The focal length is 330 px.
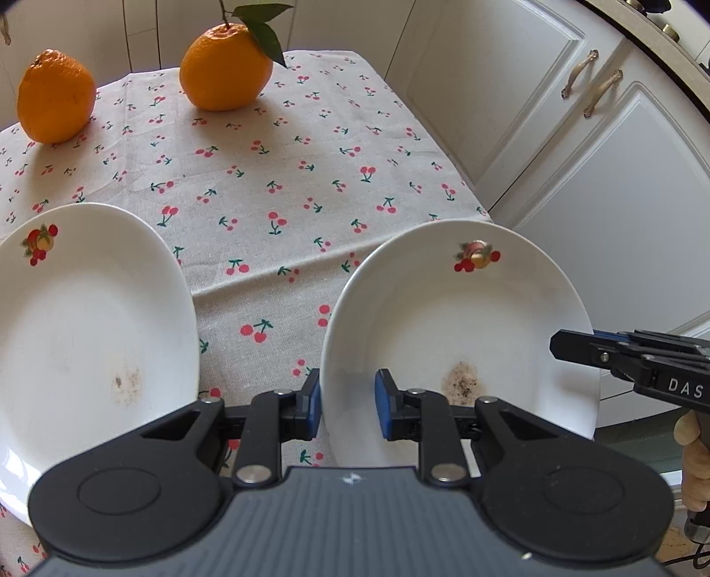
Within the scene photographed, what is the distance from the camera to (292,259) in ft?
0.661

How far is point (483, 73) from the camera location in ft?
2.146

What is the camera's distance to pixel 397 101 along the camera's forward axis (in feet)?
1.037

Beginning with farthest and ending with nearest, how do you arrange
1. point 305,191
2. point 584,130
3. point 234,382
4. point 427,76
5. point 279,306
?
point 427,76
point 584,130
point 305,191
point 279,306
point 234,382

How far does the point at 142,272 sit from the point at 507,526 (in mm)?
185

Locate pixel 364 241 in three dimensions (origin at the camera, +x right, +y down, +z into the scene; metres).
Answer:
(0.009, -0.038, 0.219)

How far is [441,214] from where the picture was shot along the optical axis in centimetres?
25.4

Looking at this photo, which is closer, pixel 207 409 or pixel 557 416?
pixel 207 409

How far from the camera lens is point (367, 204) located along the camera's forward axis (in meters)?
0.237

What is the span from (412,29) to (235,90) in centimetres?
95.0

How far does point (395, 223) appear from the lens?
23.4 cm

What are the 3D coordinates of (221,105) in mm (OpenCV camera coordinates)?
(-111, -165, 231)

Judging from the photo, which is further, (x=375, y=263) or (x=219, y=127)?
(x=219, y=127)

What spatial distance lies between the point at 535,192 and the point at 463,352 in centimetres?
68.1

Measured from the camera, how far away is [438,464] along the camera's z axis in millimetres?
63

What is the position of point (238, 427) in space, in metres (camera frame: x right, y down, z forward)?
(-0.034, 0.039, 0.090)

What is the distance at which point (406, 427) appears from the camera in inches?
3.93

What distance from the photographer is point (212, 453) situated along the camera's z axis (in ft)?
0.244

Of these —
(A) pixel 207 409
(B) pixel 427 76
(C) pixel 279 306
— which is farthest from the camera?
(B) pixel 427 76

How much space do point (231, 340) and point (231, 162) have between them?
0.454 ft

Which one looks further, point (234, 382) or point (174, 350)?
point (234, 382)

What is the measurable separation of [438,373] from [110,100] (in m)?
0.385

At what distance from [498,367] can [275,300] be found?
0.140 metres
